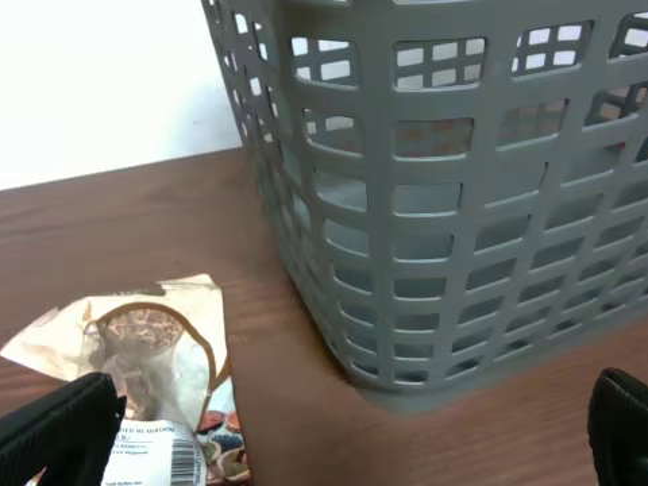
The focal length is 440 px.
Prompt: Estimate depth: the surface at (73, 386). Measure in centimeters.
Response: Approximately 8.3 cm

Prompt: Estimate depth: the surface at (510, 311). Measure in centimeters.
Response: Approximately 21.2 cm

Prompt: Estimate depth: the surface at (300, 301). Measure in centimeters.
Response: Approximately 35.4 cm

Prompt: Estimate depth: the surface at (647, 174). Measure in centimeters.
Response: Approximately 17.4 cm

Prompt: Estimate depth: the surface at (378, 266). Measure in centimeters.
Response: Approximately 17.8 cm

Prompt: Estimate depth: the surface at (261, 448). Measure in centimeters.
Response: Approximately 25.4 cm

